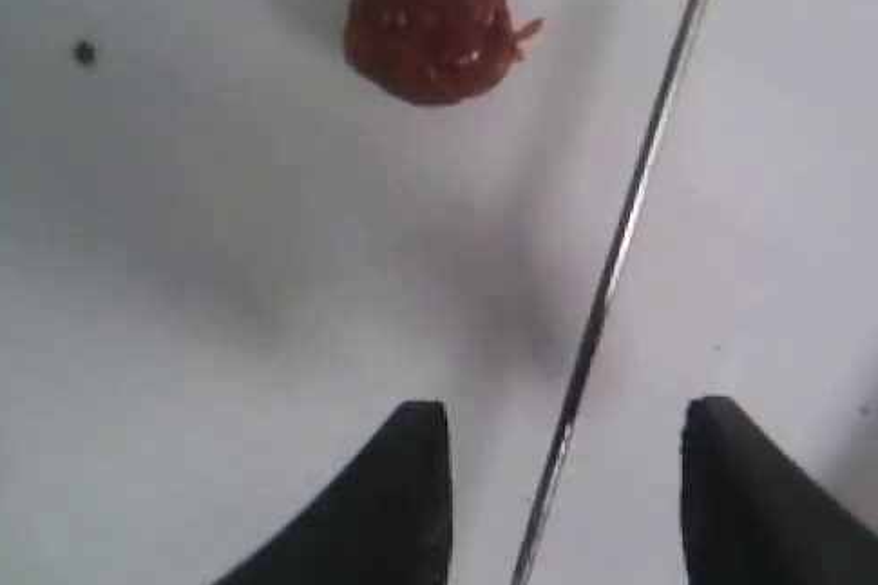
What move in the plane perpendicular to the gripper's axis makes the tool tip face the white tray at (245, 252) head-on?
5 centimetres to the left, 2 centimetres up
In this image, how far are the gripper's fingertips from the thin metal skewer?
around 2 centimetres
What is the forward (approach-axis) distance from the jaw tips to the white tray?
around 3 centimetres
